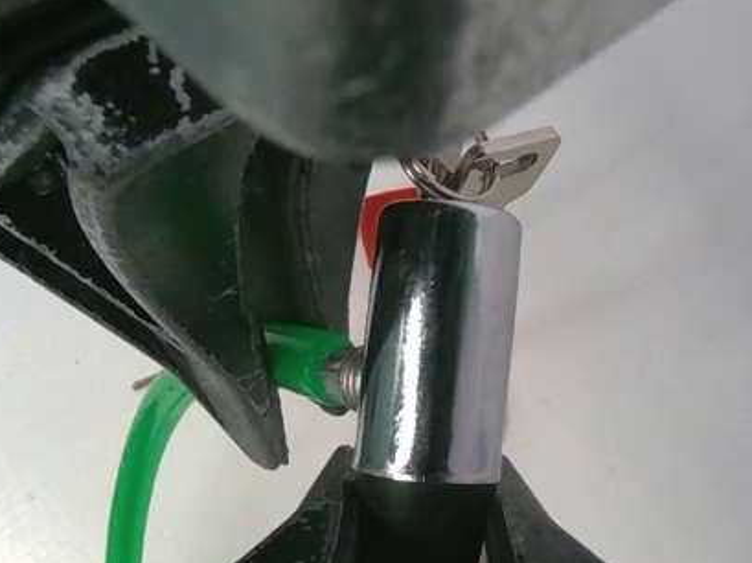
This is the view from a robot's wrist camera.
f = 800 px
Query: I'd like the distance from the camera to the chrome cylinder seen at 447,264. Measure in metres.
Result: The depth is 0.115 metres.
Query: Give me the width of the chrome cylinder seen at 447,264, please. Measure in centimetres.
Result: About 2.2 centimetres, judging by the image.
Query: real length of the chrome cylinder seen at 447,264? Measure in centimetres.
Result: Approximately 4.1 centimetres.
